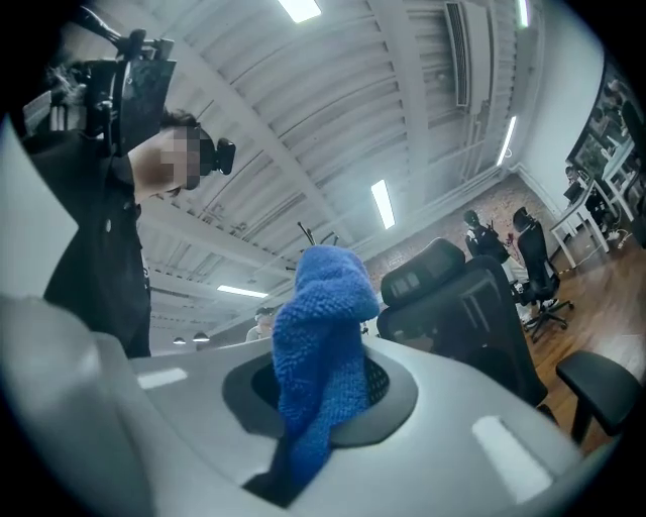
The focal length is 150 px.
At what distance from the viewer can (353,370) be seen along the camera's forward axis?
6.5cm

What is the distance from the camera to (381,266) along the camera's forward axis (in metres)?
3.323

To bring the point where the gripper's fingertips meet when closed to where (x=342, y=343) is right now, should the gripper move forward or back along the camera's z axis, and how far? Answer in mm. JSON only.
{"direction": "back", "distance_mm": 37}

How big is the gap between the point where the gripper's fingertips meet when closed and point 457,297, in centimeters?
54.8

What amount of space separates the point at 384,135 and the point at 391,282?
82.35 inches

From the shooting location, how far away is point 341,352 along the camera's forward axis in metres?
0.068

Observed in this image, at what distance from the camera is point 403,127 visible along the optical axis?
158.2 cm

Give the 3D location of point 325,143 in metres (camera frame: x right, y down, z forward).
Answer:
(0.016, -1.372, 1.625)

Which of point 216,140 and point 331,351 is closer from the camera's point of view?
point 331,351

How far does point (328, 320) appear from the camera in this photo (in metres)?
0.067

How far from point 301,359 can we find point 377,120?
91.70 inches

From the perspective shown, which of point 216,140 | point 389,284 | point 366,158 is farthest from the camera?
point 366,158

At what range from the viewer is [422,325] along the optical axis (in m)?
0.467

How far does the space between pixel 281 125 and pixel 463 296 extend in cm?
200.9

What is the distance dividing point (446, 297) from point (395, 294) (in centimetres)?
19.6

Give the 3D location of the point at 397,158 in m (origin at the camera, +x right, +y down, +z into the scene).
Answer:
(1.132, -1.517, 1.998)

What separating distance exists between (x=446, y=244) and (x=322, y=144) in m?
1.824

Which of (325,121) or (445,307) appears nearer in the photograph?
(445,307)

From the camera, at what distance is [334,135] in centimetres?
156.4

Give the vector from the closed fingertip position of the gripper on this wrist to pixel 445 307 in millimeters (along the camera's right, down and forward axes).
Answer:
(423, 125, 320)

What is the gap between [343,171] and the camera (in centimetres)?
201.9

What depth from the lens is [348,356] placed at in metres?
0.067

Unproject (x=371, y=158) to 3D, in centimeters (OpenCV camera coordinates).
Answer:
(68.9, -141.2, 193.1)

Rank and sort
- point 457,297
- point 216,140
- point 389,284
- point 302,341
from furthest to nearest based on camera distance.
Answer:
point 216,140
point 389,284
point 457,297
point 302,341

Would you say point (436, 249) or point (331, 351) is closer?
point (331, 351)

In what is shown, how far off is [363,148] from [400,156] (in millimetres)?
672

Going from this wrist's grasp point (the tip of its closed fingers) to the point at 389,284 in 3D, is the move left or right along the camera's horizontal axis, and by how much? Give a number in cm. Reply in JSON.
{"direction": "right", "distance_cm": 27.8}
